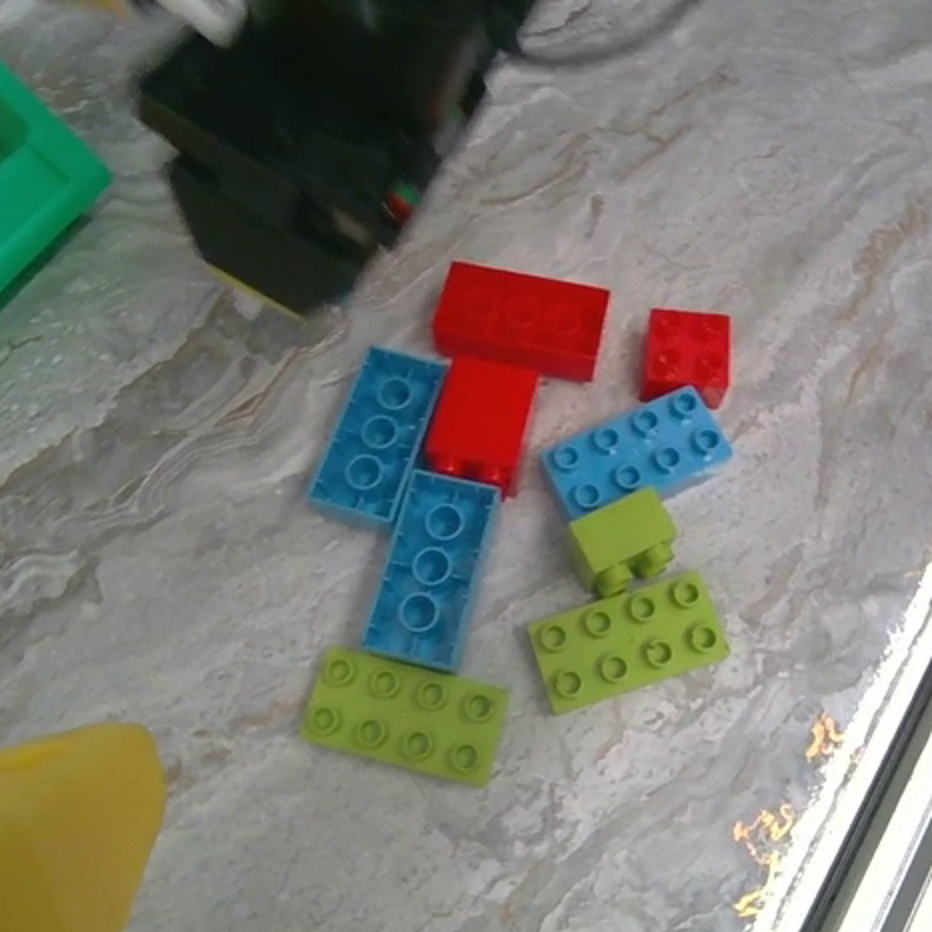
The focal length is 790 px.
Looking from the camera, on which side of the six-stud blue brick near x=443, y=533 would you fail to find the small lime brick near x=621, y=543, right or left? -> Left
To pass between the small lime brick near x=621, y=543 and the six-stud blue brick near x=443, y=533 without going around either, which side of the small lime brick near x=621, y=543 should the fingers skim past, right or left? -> Left
